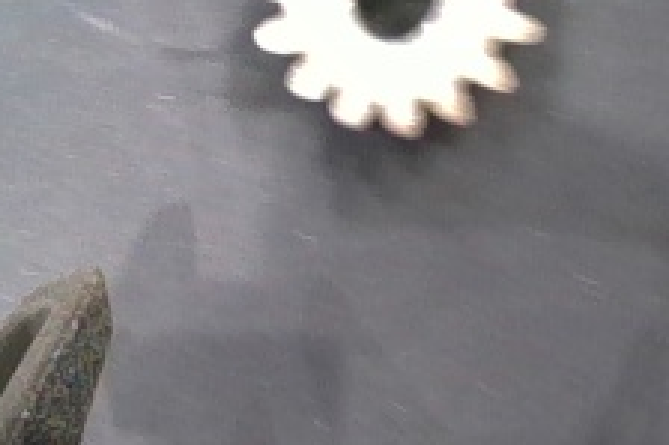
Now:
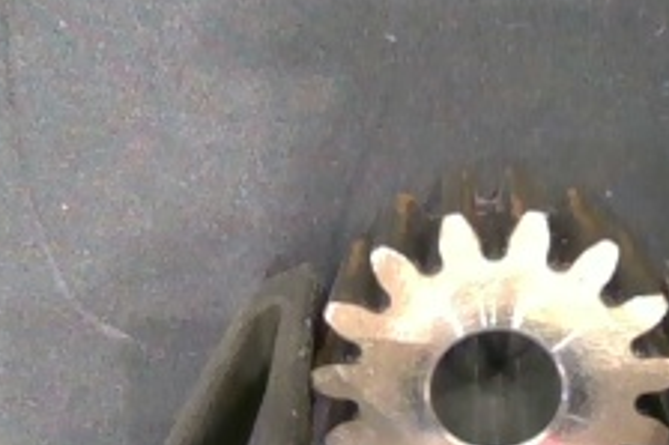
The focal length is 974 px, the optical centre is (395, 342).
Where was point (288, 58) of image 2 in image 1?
out of view
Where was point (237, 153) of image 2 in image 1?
out of view
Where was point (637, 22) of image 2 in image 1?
out of view
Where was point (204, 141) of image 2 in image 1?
out of view
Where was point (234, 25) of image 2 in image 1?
out of view
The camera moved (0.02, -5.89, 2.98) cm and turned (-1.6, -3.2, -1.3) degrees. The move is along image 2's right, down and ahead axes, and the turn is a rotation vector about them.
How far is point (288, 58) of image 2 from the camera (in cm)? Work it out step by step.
Match in image 1: out of view, so can't triangulate
Depth ≈ 12.1 cm
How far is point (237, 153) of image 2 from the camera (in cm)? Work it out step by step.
Match in image 1: out of view, so can't triangulate
Depth ≈ 12.6 cm
